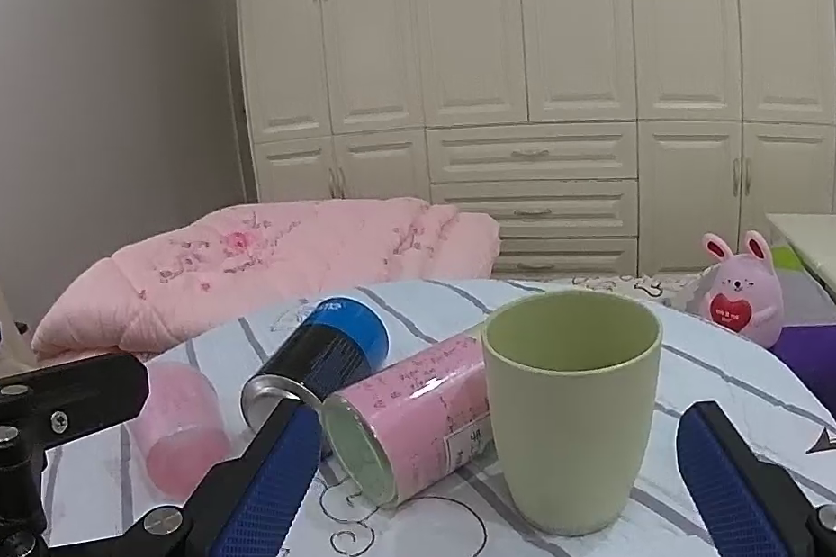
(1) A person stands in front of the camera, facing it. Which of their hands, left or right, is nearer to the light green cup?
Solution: left
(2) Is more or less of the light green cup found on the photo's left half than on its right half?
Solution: less
